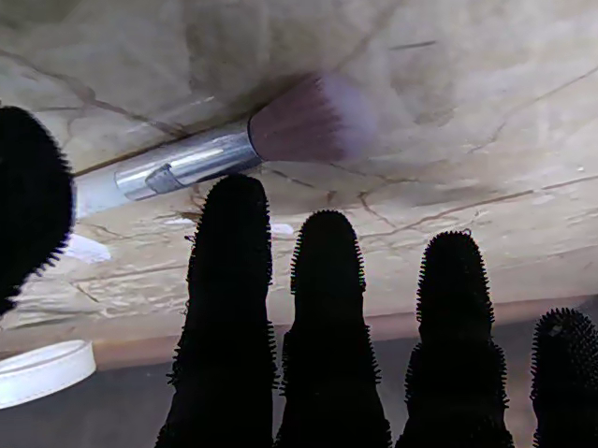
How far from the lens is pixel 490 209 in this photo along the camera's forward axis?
20.0cm

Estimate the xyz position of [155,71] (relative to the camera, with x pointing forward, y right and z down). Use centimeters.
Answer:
(9.8, -2.7, -2.9)

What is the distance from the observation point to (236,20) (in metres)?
0.08

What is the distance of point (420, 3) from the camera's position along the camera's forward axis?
8.1 centimetres

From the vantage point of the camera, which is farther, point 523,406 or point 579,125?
point 523,406

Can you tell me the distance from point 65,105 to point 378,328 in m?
0.54

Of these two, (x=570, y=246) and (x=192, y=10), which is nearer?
(x=192, y=10)

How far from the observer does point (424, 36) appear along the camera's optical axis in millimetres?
89

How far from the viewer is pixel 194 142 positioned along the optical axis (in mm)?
127

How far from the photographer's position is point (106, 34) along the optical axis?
0.285 ft

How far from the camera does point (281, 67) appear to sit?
98 mm

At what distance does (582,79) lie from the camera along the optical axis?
4.17 inches

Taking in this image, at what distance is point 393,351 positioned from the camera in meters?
0.59

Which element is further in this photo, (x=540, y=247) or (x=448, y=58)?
(x=540, y=247)

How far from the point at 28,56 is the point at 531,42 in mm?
91

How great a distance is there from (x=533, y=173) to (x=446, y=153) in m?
0.04

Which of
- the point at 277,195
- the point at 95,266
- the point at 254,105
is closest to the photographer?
the point at 254,105

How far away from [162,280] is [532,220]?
200mm

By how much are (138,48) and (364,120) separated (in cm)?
5.3

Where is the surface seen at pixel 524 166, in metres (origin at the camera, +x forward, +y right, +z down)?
(0.156, 0.072, -0.018)

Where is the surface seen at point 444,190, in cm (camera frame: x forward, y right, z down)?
(17.3, 5.1, -1.2)

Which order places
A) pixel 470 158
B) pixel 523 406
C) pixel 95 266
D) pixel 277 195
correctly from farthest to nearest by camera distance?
pixel 523 406 → pixel 95 266 → pixel 277 195 → pixel 470 158

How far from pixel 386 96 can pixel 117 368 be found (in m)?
0.65
